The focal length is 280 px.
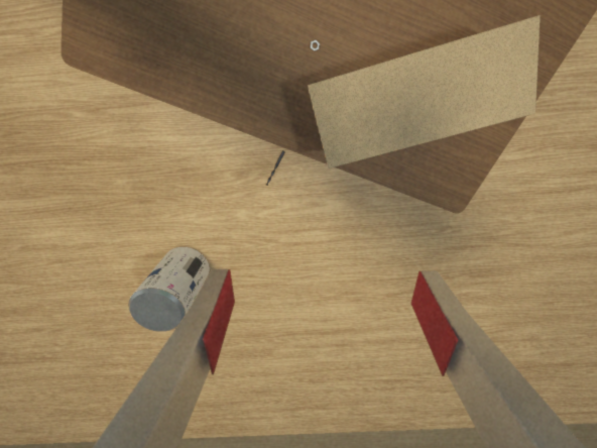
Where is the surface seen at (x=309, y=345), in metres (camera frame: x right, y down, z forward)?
(0.021, 0.232, 0.560)

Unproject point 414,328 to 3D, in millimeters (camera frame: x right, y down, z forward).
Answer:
(217, 193, 534)

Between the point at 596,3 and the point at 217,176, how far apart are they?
0.505 metres

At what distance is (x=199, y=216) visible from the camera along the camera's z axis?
0.443 meters

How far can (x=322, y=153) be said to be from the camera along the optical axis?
15.42 inches

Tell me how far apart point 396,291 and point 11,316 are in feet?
2.291

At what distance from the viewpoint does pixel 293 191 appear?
420mm

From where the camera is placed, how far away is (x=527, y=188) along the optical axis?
0.407 m

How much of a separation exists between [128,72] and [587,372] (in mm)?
964

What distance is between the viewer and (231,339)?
1.829 feet

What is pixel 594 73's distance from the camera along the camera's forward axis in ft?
1.111

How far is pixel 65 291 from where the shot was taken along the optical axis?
0.515m

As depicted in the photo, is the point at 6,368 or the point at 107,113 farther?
the point at 6,368

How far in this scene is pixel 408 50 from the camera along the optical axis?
33.3 centimetres

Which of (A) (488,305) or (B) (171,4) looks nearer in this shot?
(B) (171,4)

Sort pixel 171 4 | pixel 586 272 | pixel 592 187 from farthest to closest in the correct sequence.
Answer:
pixel 586 272 > pixel 592 187 > pixel 171 4

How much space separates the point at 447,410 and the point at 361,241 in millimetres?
480
